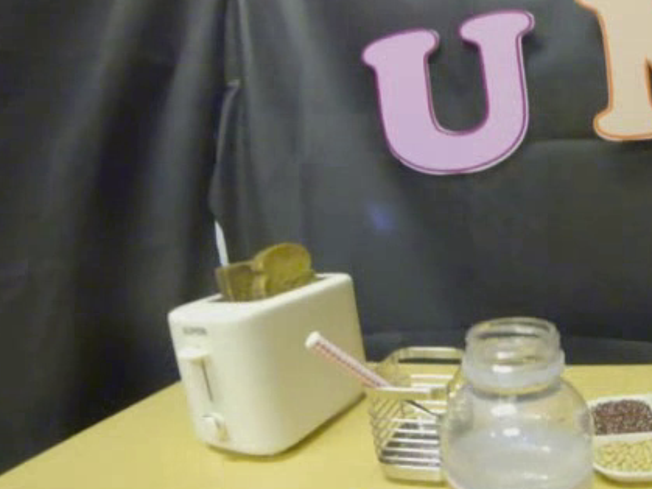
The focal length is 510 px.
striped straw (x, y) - (347, 362)
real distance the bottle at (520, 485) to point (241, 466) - 0.36 m
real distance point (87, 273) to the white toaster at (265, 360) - 0.51 m
